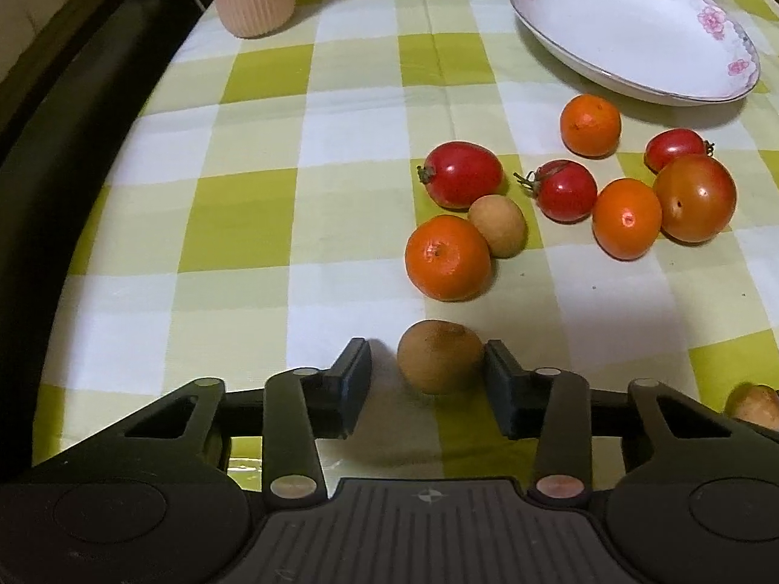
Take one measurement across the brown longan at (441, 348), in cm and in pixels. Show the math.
Physical size ≈ 2.6 cm
Endpoints: (433, 395), (446, 321)
Apparent size = √((446 − 433)² + (395 − 321)²) = 75 px
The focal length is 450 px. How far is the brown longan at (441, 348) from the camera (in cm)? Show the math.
Distance from the camera = focal length × physical size ÷ apparent size = 450 × 2.6 ÷ 75 = 15.6 cm
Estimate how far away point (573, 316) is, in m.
0.180
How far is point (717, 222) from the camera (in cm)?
17.6
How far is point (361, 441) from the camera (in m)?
0.151
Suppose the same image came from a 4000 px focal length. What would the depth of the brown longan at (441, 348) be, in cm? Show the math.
Distance from the camera = focal length × physical size ÷ apparent size = 4000 × 2.6 ÷ 75 = 138.7 cm
